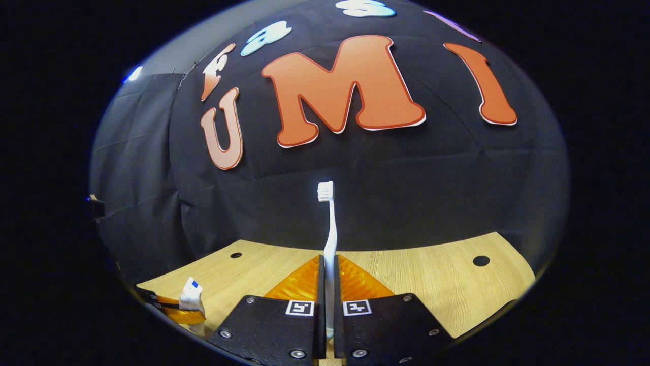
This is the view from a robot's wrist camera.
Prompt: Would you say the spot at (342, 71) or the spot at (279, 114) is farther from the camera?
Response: Looks like the spot at (279, 114).

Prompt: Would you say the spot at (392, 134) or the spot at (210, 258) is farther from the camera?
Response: Looks like the spot at (210, 258).

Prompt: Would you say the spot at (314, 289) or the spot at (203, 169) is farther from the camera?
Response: Looks like the spot at (203, 169).

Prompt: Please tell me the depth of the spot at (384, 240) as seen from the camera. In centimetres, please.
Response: Looks like 44.2 centimetres.

